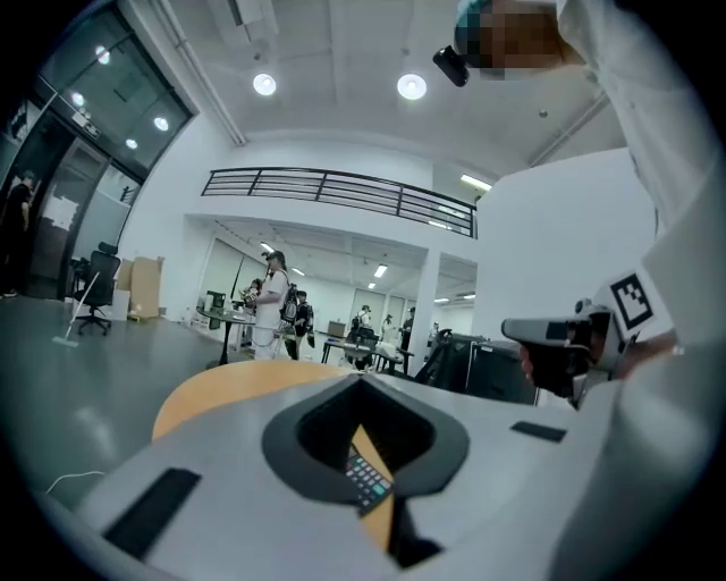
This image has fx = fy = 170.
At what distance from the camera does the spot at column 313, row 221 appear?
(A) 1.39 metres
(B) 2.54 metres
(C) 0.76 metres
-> B
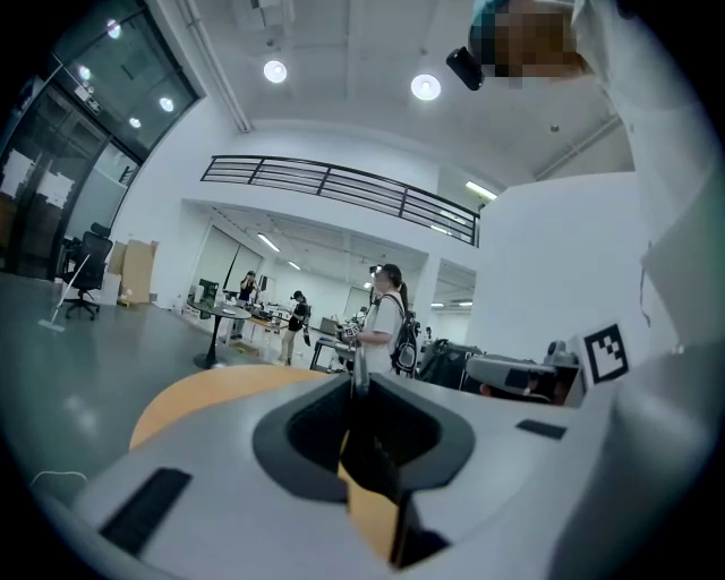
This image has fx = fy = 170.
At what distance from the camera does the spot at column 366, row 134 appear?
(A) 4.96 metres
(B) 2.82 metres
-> B
